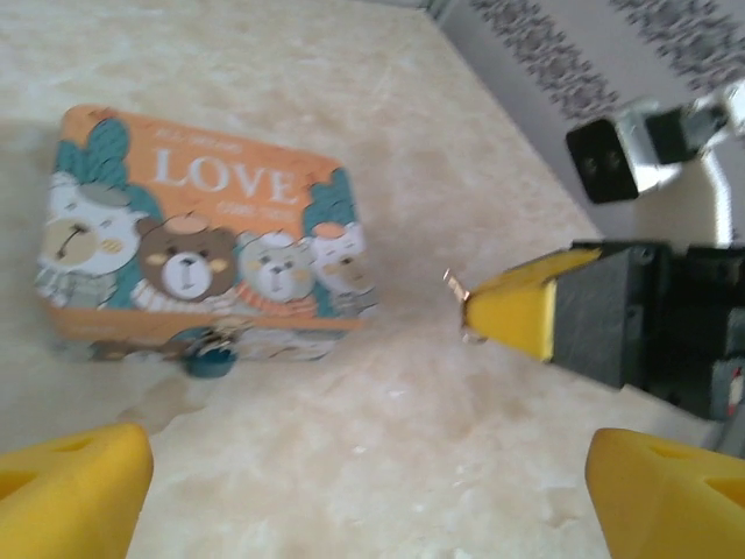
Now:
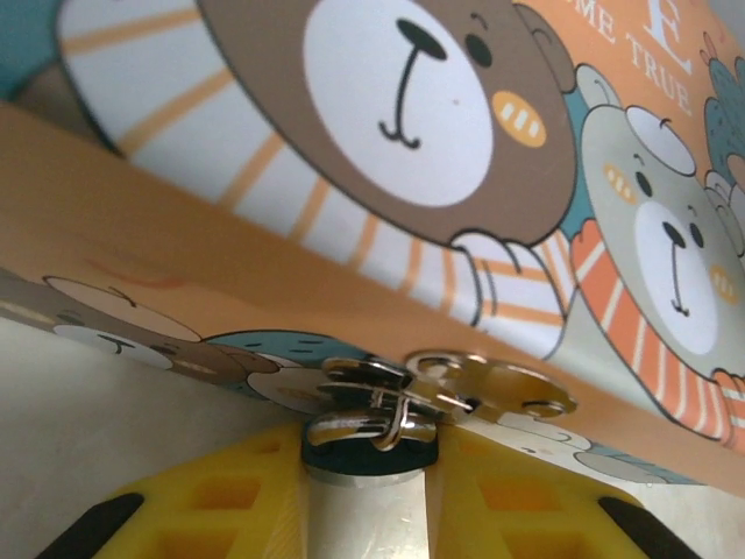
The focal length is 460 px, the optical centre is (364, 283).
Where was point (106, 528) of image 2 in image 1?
on the gripper
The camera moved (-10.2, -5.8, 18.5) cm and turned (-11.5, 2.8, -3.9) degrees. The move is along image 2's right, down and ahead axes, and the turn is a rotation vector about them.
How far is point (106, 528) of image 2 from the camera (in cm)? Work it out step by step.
In image 1: it moves with the camera, so can't triangulate
Depth by eye ≈ 5.7 cm
